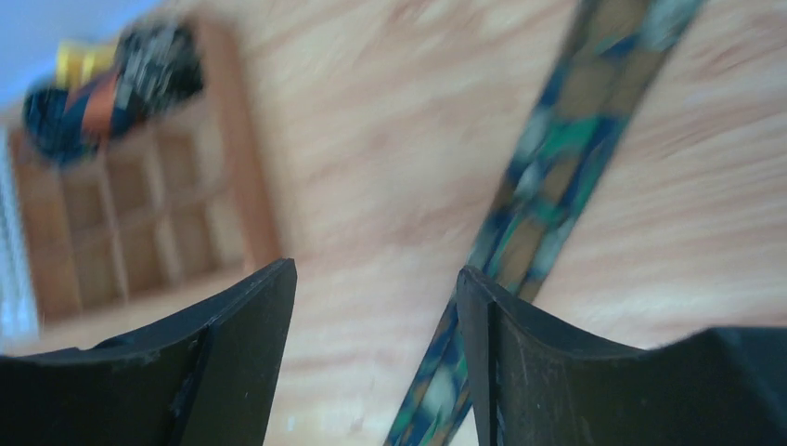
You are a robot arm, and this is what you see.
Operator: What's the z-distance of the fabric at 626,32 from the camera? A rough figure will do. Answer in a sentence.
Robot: The depth at the fabric at 626,32 is 28 cm.
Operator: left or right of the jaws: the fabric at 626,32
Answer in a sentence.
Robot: The fabric at 626,32 is positioned to the gripper's right.
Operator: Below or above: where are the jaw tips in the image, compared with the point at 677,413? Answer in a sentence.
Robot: In the image, the jaw tips are above the point at 677,413.
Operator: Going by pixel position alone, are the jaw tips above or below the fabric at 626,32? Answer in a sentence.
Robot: The jaw tips appear below the fabric at 626,32 in the image.
